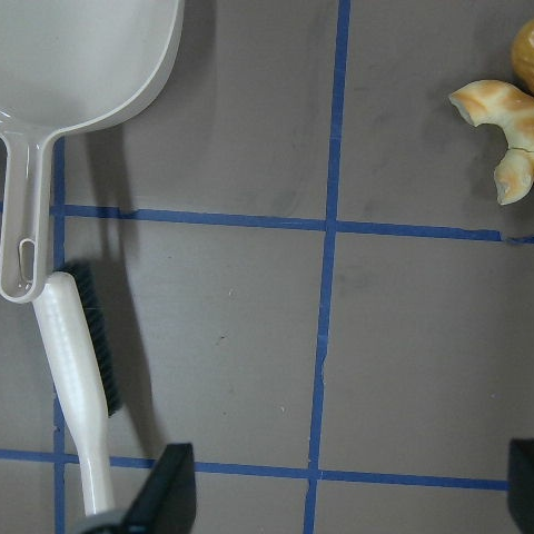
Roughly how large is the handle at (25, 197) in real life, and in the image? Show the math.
Real size: about 12.7 cm
Opposite edges: (21, 302), (28, 137)
Apparent size = sqrt((28 - 21)^2 + (302 - 137)^2) = 165 px
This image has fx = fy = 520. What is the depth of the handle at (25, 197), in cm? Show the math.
Depth = focal length * real size / apparent size = 520 * 12.7 / 165 = 40.0 cm
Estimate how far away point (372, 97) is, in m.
0.45
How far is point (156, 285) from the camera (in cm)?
46.9
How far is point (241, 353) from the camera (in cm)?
47.7
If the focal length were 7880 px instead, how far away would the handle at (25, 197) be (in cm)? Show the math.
Depth = focal length * real size / apparent size = 7880 * 12.7 / 165 = 606.5 cm
